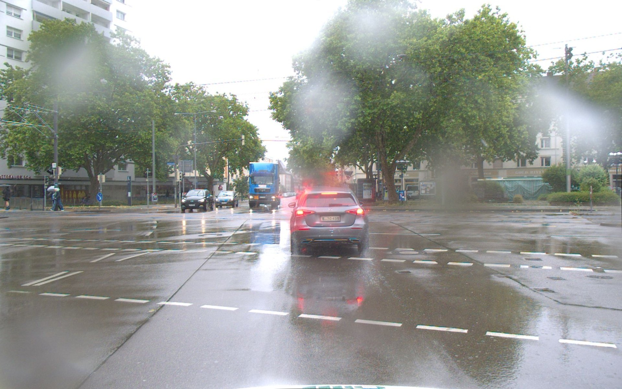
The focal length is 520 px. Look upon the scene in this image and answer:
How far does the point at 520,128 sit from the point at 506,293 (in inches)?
2594

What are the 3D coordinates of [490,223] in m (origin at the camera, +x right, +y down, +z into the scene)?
(6.33, 1.11, 18.98)

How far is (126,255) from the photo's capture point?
12290 mm

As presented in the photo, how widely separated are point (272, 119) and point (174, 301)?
41.0m

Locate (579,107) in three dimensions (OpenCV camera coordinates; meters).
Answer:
(32.57, -9.85, 64.66)

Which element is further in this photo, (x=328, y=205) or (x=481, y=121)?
(x=481, y=121)

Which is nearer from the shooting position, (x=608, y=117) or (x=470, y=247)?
(x=470, y=247)

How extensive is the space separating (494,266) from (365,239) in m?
2.67

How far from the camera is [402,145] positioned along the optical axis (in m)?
56.4

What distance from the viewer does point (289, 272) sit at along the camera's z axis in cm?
1086

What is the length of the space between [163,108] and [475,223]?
178 ft

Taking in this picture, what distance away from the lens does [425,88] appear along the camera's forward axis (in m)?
45.0

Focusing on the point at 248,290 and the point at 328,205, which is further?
the point at 328,205

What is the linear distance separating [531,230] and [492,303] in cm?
975

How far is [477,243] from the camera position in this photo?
1302 centimetres

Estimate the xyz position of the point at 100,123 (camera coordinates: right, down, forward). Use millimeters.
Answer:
(-24835, -7402, 60300)

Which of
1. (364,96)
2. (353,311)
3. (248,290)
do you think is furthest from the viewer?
(364,96)

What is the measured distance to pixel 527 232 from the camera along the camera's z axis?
15212 millimetres

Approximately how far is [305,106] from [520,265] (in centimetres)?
3712

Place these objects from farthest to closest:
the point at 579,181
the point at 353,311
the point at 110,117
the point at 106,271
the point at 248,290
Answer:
1. the point at 110,117
2. the point at 579,181
3. the point at 353,311
4. the point at 106,271
5. the point at 248,290

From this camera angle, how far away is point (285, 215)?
11.0 m

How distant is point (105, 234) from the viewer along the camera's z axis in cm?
3708

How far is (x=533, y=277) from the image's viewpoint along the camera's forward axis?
28.0 ft
